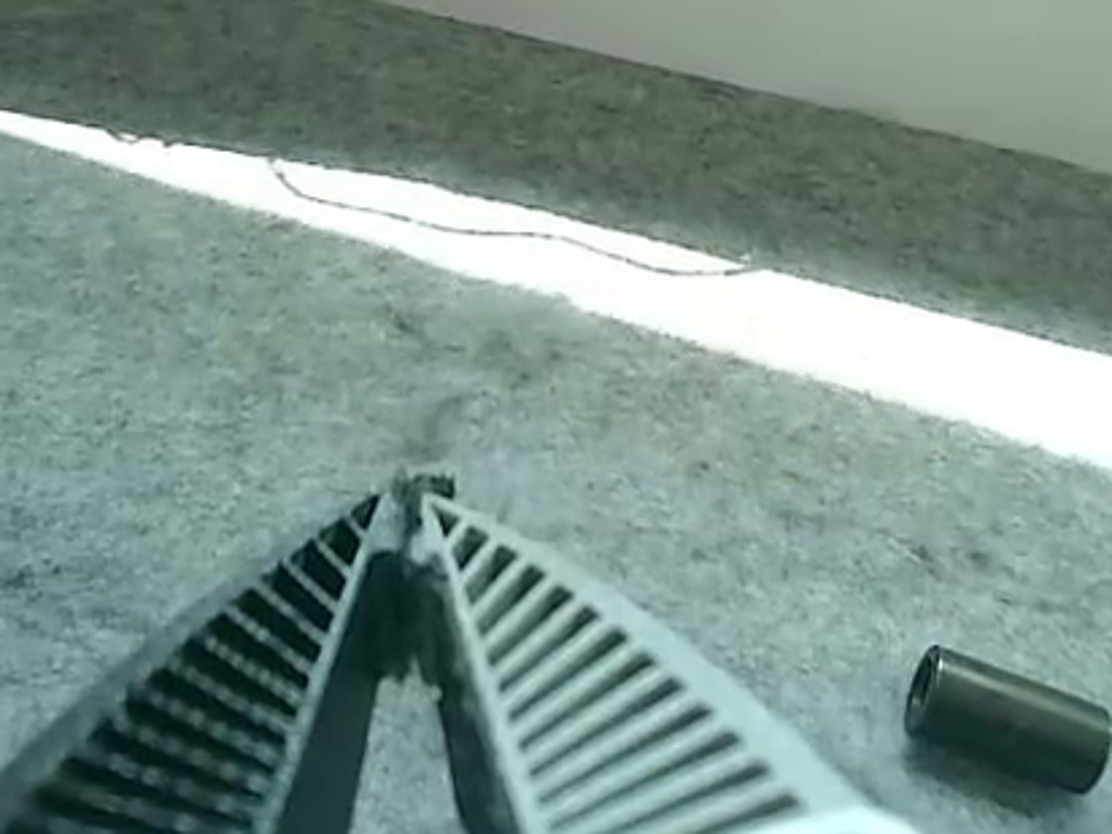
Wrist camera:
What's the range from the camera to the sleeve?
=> 23.8 centimetres.
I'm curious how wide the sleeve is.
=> 1.9 centimetres.
